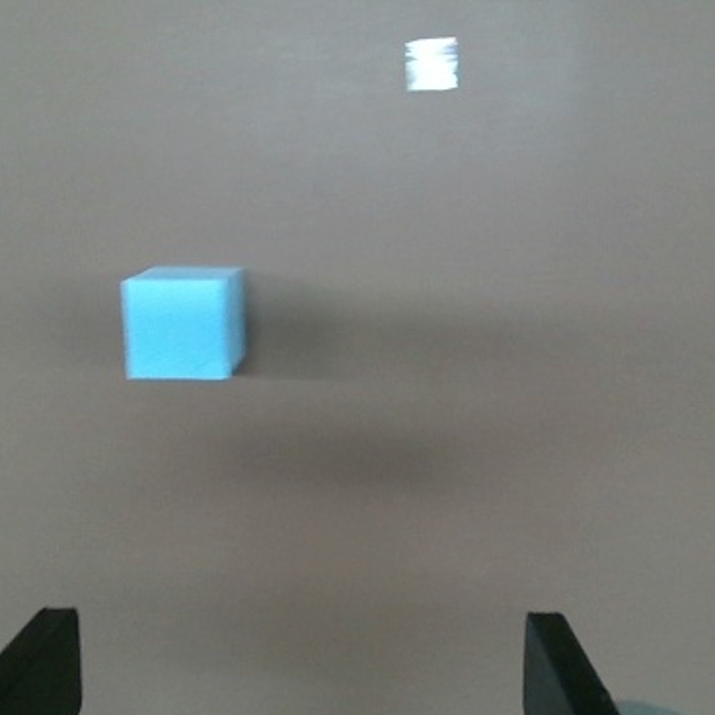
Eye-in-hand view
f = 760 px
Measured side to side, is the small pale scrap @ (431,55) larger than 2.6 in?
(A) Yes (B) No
(B) No
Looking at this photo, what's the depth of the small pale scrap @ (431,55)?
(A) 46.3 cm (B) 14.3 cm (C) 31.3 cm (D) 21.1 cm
(A) 46.3 cm
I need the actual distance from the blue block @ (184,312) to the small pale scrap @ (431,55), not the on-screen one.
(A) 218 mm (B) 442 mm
(A) 218 mm
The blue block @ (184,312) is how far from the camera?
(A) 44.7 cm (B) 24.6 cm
(A) 44.7 cm
